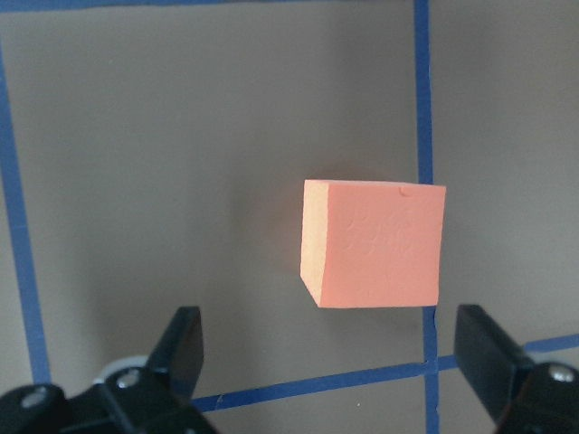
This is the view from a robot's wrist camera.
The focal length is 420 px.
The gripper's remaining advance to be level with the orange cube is 2.0 in.
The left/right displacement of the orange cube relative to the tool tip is 1.0 in right.
